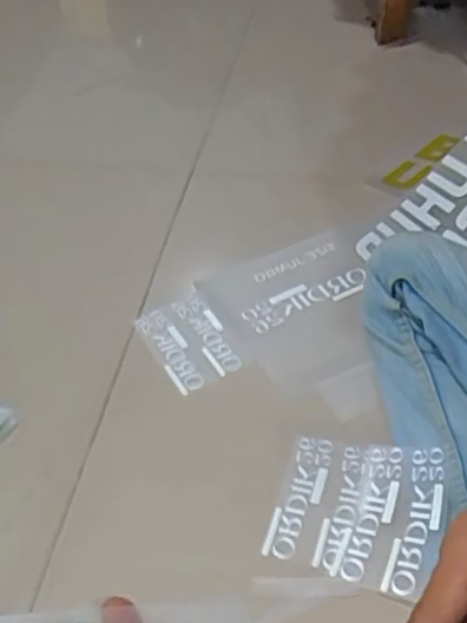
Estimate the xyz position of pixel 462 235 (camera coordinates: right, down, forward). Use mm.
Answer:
(263, -86, 782)

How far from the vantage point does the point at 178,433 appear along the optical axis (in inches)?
25.25

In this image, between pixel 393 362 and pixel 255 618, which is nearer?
pixel 255 618

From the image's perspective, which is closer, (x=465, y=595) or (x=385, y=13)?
(x=465, y=595)

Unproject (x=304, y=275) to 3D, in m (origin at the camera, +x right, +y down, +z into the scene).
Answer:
(0.084, -0.039, 0.797)

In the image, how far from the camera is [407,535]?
0.525 meters

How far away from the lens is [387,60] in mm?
1171

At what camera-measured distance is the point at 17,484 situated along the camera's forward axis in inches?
25.01

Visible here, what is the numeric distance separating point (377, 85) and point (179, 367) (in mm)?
624

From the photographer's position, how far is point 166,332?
73.4 cm

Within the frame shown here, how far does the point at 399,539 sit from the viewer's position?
20.71 inches

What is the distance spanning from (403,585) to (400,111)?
2.336ft

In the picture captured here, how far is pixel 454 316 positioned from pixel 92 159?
58.1 cm

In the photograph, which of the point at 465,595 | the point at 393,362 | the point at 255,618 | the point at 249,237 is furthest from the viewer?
the point at 249,237

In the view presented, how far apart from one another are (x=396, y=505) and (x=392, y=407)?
102mm

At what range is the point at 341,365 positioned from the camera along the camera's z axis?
26.63 inches

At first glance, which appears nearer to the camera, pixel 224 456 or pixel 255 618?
pixel 255 618

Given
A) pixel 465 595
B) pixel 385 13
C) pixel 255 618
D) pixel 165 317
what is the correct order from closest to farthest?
pixel 465 595 < pixel 255 618 < pixel 165 317 < pixel 385 13

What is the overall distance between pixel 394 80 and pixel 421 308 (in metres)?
0.654

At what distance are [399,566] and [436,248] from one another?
0.901 feet

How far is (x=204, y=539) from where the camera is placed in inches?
22.13

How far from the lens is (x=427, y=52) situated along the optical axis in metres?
1.214

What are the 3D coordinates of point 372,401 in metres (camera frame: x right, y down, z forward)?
(0.132, 0.086, 0.646)
